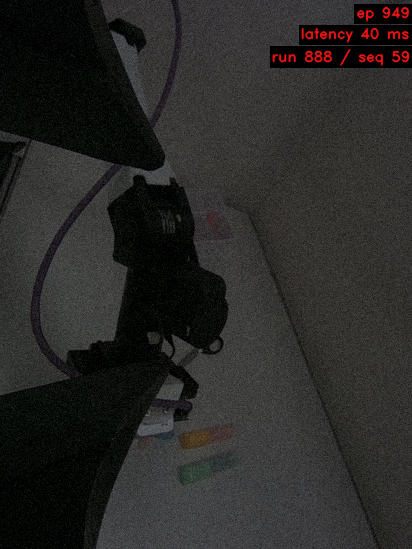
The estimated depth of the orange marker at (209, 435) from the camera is fifty-four centimetres.
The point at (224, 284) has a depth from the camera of thirty-three centimetres.
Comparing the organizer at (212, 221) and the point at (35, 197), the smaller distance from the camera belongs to the point at (35, 197).
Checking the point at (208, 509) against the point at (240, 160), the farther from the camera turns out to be the point at (240, 160).
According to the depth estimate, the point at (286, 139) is one hundred six centimetres from the camera.
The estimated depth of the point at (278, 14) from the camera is eighty centimetres.
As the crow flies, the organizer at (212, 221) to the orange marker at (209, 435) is forty-seven centimetres.
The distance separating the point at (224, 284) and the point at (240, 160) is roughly eighty-four centimetres.
